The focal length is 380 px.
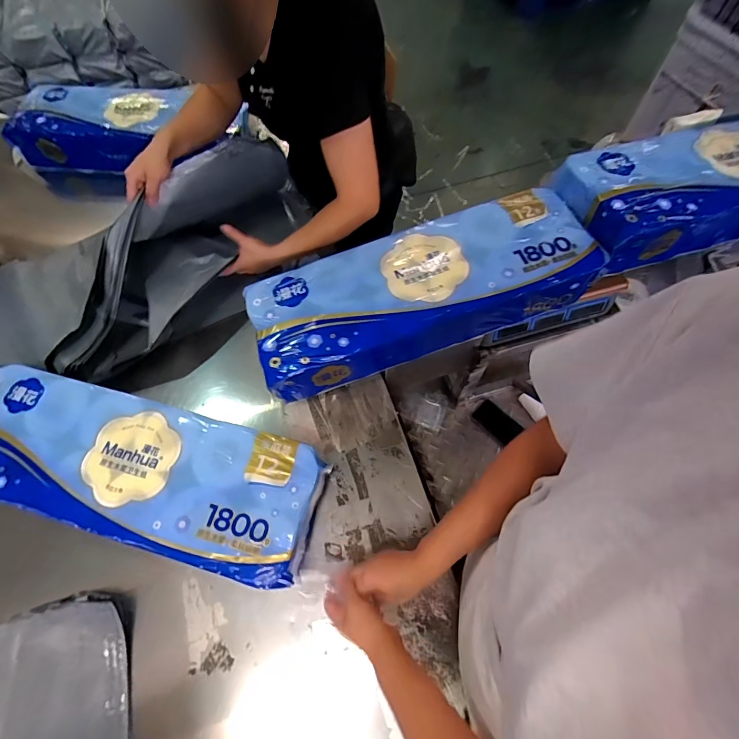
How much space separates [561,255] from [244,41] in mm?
661

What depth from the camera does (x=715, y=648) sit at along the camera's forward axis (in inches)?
6.91

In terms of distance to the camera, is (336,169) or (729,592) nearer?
(729,592)

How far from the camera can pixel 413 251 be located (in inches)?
27.16

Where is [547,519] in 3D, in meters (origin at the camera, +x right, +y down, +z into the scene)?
(0.137, 0.115, 0.294)

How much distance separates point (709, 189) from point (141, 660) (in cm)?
121.6

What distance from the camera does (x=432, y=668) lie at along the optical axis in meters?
0.569

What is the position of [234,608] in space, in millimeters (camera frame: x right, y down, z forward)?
(-217, 384, 614)

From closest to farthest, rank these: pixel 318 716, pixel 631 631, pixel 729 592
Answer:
pixel 729 592 < pixel 631 631 < pixel 318 716

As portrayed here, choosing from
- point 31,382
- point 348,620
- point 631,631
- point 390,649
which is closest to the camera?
point 631,631

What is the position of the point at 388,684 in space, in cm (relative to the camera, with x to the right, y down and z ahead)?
(2.1, 34.9, 42.3)

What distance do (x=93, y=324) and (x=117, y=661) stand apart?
58.2 centimetres

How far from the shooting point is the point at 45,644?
22.41 inches

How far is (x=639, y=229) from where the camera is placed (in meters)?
0.623

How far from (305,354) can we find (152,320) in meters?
0.355

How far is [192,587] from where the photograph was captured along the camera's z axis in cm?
62.4

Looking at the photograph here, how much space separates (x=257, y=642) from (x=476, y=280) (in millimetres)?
677

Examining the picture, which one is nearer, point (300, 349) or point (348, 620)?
point (348, 620)

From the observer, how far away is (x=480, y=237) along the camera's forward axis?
692 mm

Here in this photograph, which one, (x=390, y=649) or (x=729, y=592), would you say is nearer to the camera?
(x=729, y=592)

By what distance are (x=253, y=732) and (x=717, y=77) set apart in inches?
118.29

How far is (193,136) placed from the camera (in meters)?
0.796

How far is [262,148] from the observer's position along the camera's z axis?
0.776 meters
